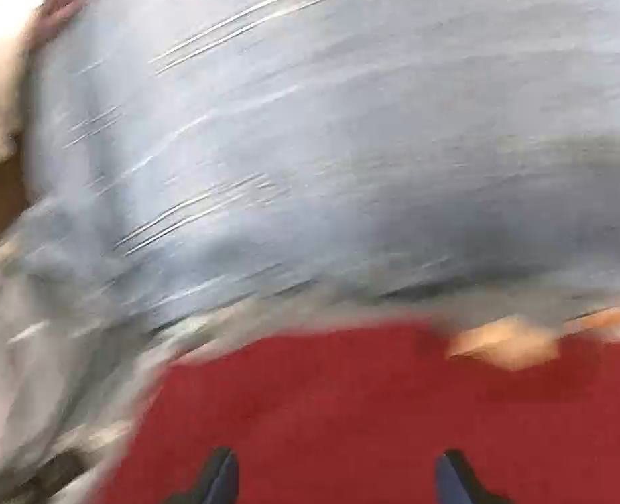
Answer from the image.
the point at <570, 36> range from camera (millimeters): 198
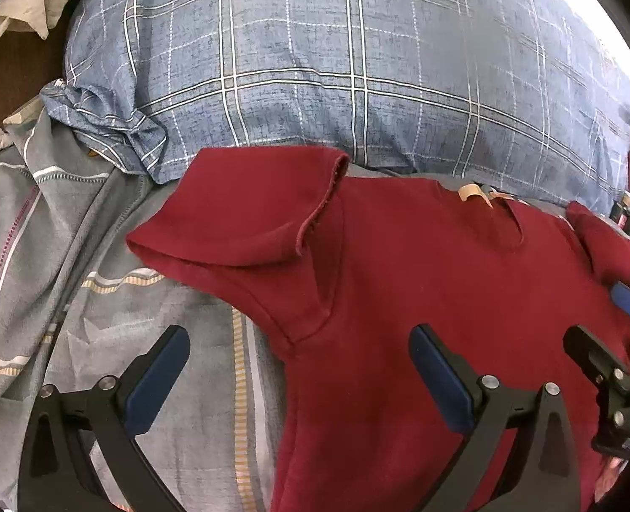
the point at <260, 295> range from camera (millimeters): 113
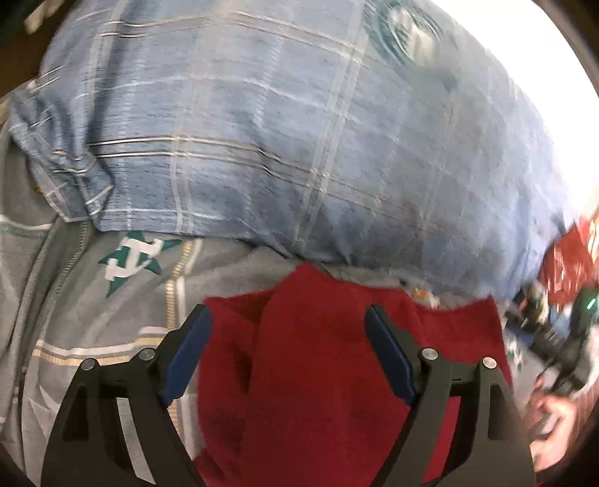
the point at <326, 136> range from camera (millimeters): 216
